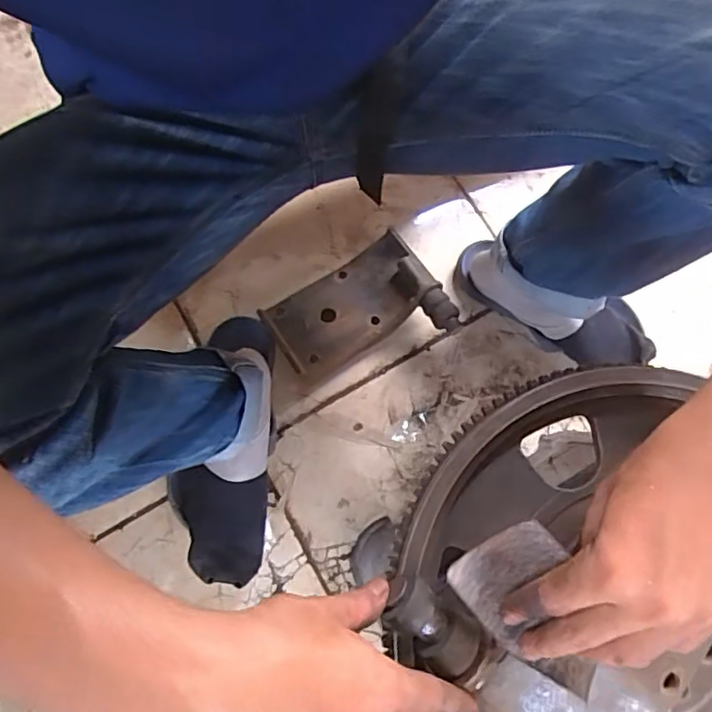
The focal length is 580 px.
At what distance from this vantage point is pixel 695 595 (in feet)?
0.74

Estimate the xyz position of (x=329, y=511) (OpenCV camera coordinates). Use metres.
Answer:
(-0.030, 0.181, 0.685)

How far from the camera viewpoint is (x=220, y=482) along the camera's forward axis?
0.63 m

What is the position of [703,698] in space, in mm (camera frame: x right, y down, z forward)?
(213, 209, 349)

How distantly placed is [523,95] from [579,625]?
325mm

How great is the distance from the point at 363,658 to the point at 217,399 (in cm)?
32.5

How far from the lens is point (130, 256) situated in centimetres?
36.1

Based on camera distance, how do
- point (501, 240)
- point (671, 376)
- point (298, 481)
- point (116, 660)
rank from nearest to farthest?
point (116, 660)
point (671, 376)
point (501, 240)
point (298, 481)

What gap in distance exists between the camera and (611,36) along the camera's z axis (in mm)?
329

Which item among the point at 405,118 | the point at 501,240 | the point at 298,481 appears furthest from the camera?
the point at 298,481

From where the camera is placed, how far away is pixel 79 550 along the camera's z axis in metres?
0.22

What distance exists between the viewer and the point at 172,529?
0.68m

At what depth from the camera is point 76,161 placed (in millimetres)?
357

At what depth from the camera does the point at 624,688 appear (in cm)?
32.6

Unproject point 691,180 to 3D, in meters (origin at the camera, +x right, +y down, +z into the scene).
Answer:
(0.211, -0.111, 0.346)

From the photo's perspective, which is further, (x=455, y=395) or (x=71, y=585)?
(x=455, y=395)

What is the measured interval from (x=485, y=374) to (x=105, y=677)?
1.876ft

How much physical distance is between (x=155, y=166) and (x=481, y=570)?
12.76 inches

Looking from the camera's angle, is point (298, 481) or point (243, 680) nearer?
point (243, 680)

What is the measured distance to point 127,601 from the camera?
0.21 meters

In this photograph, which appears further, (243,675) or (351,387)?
(351,387)

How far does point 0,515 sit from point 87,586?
0.04 metres

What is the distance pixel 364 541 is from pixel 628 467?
456mm
